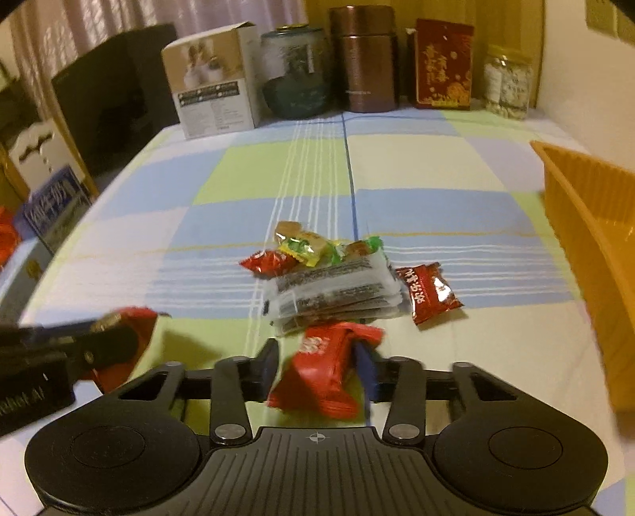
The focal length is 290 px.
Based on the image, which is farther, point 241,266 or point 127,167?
point 127,167

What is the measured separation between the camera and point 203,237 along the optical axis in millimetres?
263

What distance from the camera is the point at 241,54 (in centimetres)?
34.2

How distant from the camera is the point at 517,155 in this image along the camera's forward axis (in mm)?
313

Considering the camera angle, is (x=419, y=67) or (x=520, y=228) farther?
(x=419, y=67)

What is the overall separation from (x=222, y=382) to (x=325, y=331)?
95 millimetres

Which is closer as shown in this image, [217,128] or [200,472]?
[200,472]

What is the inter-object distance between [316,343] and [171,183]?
0.314m

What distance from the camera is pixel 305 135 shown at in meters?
0.398

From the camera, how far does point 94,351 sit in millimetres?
97

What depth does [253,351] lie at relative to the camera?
0.181 m

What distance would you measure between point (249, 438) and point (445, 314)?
15.9 cm

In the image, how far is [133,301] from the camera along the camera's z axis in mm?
219

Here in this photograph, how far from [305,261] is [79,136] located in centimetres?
86.7

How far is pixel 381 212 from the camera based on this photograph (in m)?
0.258

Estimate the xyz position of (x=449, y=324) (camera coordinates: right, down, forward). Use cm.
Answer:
(8.5, 3.1, 17.5)

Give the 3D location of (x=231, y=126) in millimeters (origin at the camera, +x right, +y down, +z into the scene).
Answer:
(-138, -245, 435)

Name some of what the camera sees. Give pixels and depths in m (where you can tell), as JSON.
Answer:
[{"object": "orange tray", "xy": [595, 222]}, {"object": "red wrapped candy", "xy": [328, 367], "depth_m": 0.147}, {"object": "small red packet", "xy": [429, 294], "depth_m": 0.177}]
